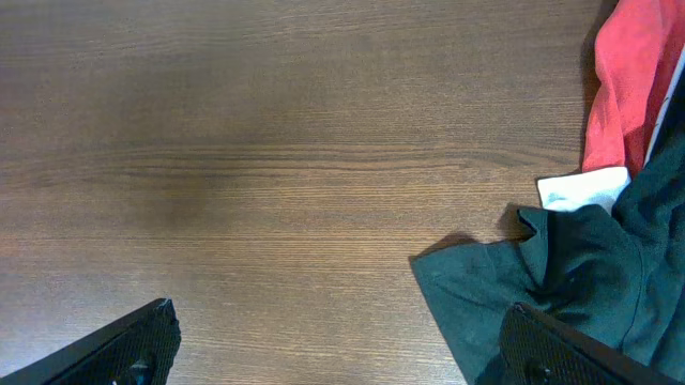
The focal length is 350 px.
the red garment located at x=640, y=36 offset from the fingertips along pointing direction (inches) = 12.4
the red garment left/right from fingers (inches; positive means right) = +12.0
